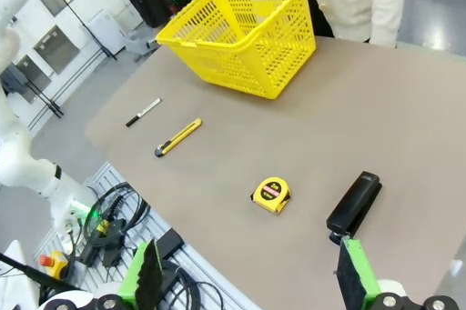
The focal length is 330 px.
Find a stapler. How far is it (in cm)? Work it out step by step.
Position in the image: (354, 204)
Edge pixels: (331, 240), (375, 175)
Apparent size = √((375 - 331)² + (240 - 175)²) = 78 px
Physical size ≈ 12.0 cm
Distance = focal length × physical size / apparent size = 330 × 12.0 / 78 = 50.8 cm
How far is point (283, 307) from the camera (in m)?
0.456
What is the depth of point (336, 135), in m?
0.609
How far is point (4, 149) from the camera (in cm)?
77.6
